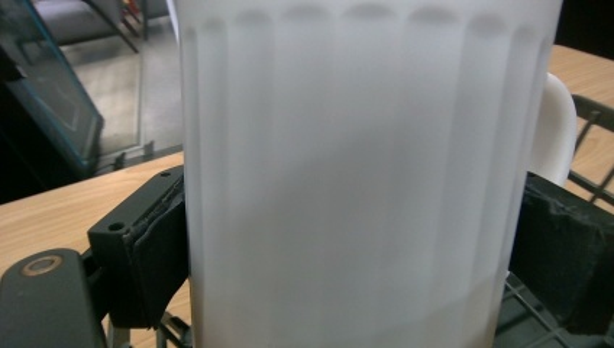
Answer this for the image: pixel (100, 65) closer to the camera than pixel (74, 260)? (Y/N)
N.

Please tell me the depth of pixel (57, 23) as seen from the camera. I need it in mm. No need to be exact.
Its depth is about 2107 mm.

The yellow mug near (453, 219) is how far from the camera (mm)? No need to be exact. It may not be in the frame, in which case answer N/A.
N/A

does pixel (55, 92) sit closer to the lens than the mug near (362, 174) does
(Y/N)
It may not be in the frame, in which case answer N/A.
N.

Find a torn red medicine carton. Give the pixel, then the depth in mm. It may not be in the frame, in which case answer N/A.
N/A

